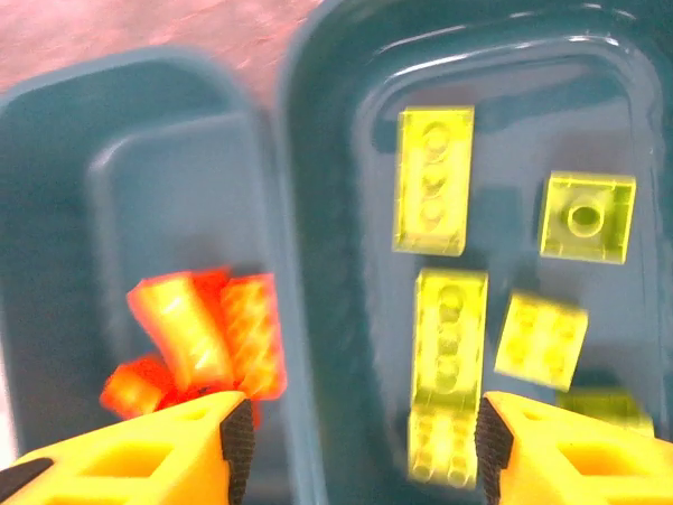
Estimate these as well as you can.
In the gripper's camera frame, the direction toward the smaller lime brick at <588, 208> is up.
Relative to the jaws, the side-to-side position of the teal container at <142, 166> is 13.1cm left.
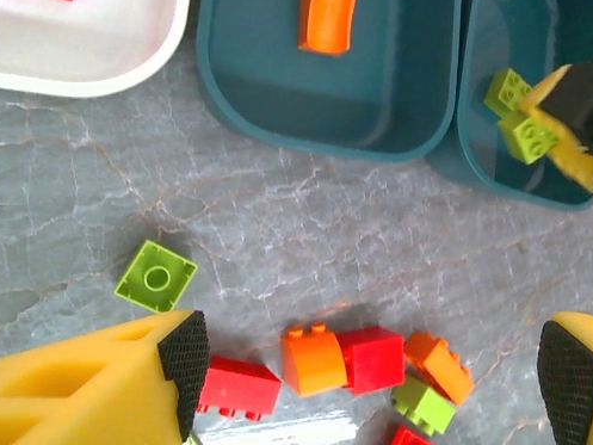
In the gripper's camera frame, the direction toward the red lego at <236, 385> is down.
Relative to the jaws, the side-to-side position of the red lego at <236, 385> is 7.6cm left.
